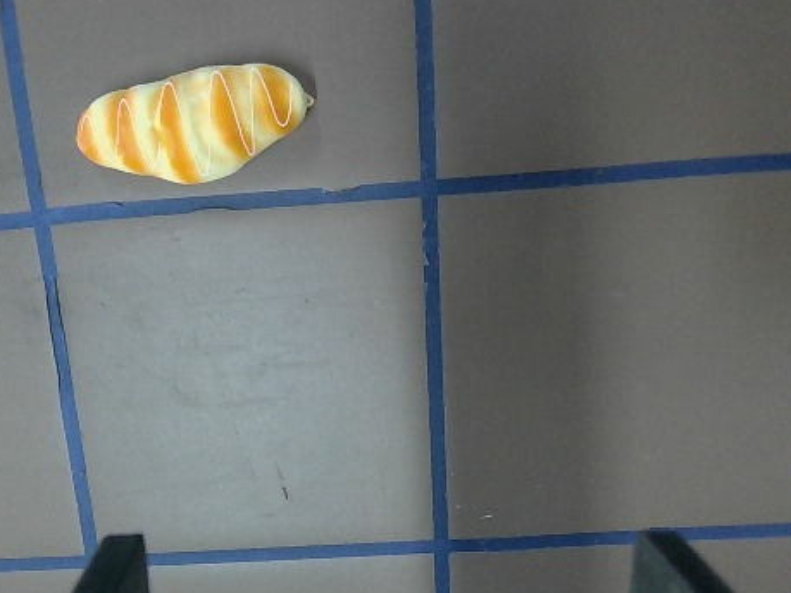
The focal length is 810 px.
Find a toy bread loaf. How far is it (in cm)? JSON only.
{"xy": [186, 128], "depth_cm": 44.3}
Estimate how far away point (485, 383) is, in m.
0.514
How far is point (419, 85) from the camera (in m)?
0.467
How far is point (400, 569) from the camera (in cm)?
55.1
